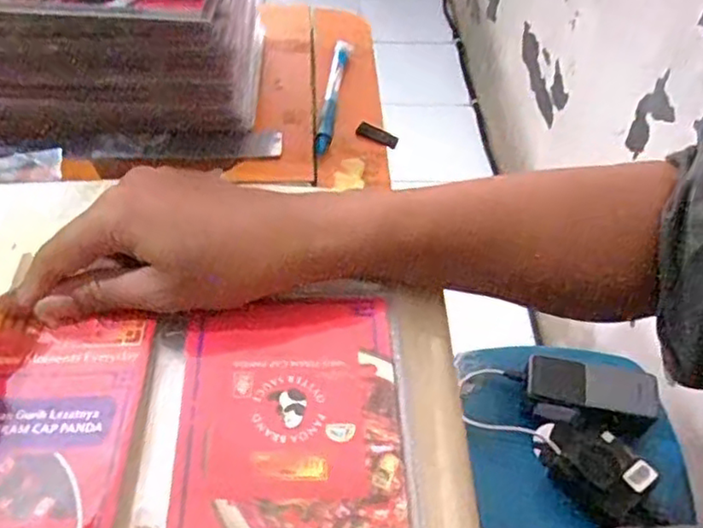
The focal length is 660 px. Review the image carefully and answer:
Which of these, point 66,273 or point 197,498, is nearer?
point 197,498

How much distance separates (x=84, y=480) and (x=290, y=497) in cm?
9.3

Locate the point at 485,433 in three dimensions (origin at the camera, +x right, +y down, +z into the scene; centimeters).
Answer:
(13.8, 17.5, 69.2)

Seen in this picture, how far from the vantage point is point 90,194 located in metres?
0.410

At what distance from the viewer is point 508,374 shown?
726 mm

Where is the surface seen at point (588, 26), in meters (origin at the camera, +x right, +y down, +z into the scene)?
(0.416, -0.418, 1.185)

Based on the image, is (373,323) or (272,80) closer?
(373,323)

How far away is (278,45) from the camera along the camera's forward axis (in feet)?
1.750

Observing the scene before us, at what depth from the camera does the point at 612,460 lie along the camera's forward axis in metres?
0.674

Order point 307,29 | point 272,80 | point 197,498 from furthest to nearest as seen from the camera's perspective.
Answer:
1. point 307,29
2. point 272,80
3. point 197,498

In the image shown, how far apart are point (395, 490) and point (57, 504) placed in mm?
149

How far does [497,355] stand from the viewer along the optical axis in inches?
29.23

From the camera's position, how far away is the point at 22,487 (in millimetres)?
290

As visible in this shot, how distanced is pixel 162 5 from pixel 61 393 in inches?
8.40

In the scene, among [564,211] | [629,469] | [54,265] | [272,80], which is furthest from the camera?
[629,469]

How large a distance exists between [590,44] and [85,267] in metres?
1.087

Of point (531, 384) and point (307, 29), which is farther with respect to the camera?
point (531, 384)

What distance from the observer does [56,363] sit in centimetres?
33.3

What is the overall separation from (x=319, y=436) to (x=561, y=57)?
113.2cm

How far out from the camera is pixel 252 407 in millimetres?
316

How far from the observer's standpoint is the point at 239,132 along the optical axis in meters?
0.453

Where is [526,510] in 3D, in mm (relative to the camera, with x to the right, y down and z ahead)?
(170, 239, 652)

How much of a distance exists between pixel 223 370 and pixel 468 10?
1.893 metres
